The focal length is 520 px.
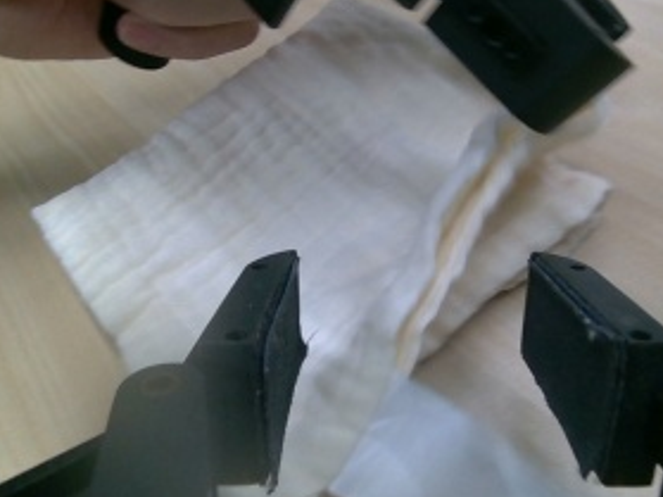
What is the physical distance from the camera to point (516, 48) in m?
0.112

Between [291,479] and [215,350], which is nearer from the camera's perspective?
[215,350]

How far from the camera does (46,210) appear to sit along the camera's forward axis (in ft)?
0.676

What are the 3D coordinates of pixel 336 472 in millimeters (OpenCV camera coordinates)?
(1, 56, 128)

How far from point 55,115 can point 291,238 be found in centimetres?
15.4

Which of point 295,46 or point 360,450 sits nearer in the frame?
point 360,450

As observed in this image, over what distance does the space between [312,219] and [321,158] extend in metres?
0.025

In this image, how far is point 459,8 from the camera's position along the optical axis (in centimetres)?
11.5

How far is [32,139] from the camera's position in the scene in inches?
9.73

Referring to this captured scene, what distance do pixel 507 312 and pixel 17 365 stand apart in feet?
0.508

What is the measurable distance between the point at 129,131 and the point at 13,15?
0.072 metres

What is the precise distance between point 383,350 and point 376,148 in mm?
76

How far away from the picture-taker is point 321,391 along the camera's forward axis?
0.463 feet

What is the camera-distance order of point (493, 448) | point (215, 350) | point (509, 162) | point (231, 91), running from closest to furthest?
point (215, 350), point (493, 448), point (509, 162), point (231, 91)

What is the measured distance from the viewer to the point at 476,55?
117mm

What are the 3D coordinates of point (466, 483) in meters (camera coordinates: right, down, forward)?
(0.032, 0.056, 0.119)

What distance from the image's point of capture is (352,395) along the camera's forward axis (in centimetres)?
13.9

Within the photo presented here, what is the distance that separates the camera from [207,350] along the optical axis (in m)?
0.071

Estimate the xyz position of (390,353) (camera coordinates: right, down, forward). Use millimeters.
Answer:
(17, 29, 141)

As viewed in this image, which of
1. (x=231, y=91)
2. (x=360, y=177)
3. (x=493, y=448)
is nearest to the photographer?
(x=493, y=448)

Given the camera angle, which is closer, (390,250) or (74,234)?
(390,250)

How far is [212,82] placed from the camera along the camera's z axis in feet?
0.786

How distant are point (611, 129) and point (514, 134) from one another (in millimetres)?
39
